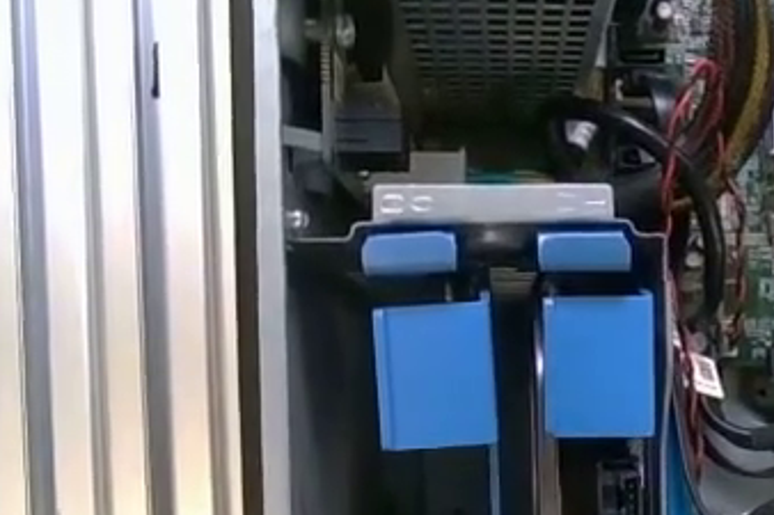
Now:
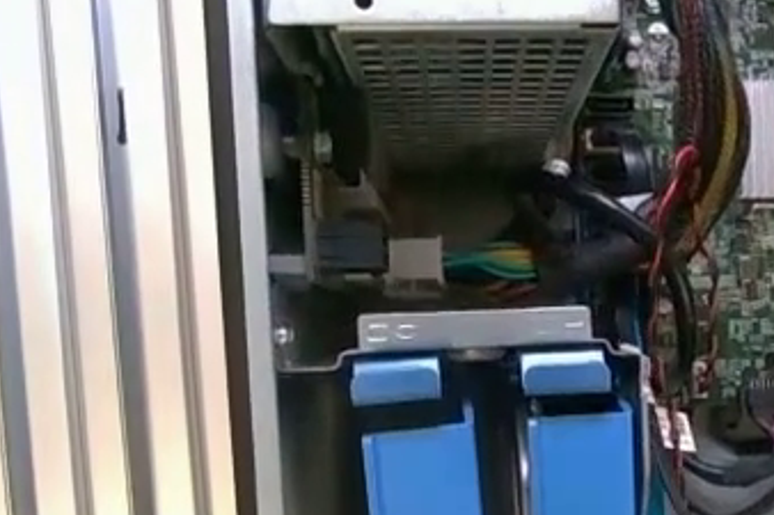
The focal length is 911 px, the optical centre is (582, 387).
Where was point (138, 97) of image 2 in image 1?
[172, 47]
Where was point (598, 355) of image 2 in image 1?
[620, 234]
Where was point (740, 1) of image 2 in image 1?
out of view
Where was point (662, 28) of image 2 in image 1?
out of view
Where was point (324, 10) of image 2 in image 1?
out of view
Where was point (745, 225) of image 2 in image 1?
out of view
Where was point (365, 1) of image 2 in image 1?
out of view
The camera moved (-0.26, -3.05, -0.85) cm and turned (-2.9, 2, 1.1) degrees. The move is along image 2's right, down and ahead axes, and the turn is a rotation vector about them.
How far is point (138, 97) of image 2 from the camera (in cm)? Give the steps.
Same point in image 1: (172, 47)
Lens distortion: small
With the camera's turn undone = (172, 47) rotated by (2.9, -2, -1.1) degrees = (117, -4)
Parallax in y = -4 - 97 = -101 px
Pixels from centre = -4 - 387 = -391 px
Depth = (focal length · move down - pixels from centre · move ahead) / parallax = (911 · (-3.05) - (-391) · (-0.85)) / (-101) = (-2778.55 - 332.35) / (-101) = -3110.9 / (-101) = 30.8 cm
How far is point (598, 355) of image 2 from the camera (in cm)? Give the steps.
Same point in image 1: (620, 234)
Lens distortion: small
With the camera's turn undone = (620, 234) rotated by (2.9, -2, -1.1) degrees = (585, 186)
Parallax in y = 186 - 355 = -169 px
Pixels from centre = 186 - 387 = -201 px
Depth = (focal length · move down - pixels from centre · move ahead) / parallax = (911 · (-3.05) - (-201) · (-0.85)) / (-169) = (-2778.55 - 170.85) / (-169) = -2949.4 / (-169) = 17.5 cm
